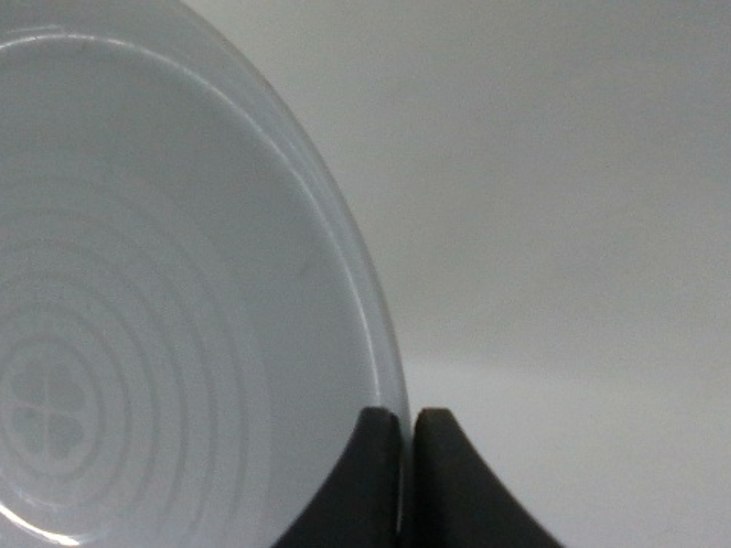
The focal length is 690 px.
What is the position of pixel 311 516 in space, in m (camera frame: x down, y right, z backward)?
(0.029, -0.006, -0.081)

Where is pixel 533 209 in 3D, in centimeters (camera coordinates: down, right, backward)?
(-2.3, 5.9, -24.2)

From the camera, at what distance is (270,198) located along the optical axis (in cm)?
13.2

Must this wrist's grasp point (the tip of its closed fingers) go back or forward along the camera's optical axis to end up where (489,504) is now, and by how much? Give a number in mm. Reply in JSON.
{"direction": "back", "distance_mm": 35}

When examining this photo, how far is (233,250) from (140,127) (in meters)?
0.031

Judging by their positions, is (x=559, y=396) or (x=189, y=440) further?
(x=559, y=396)

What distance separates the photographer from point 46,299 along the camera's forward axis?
0.478 ft

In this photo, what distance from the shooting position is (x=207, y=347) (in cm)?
13.7

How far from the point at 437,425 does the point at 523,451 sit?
14.1 cm

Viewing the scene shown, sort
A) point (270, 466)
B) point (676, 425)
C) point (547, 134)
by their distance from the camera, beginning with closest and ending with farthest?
point (270, 466), point (676, 425), point (547, 134)

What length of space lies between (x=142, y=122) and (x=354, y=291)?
0.434ft

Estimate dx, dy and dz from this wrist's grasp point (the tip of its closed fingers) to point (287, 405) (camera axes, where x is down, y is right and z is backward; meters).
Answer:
(-0.006, -0.022, -0.015)

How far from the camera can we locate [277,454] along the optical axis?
0.135 meters

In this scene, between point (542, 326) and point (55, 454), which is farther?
point (542, 326)

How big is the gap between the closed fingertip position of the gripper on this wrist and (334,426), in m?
0.019

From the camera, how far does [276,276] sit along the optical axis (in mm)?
133

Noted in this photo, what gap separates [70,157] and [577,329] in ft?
0.547

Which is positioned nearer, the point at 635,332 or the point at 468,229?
the point at 635,332

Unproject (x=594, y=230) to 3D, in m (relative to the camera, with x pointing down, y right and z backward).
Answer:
(-0.015, 0.078, -0.235)

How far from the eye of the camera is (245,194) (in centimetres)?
13.3

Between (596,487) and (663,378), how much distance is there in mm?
42

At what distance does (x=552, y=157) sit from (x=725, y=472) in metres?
0.116

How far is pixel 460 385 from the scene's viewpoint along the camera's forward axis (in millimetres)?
245

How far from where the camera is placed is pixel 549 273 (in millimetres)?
238

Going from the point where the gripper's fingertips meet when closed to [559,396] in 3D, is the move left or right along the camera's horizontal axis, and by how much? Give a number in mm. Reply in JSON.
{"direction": "right", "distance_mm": 59}

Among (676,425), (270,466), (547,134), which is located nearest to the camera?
(270,466)

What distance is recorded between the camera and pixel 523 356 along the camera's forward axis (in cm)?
23.9
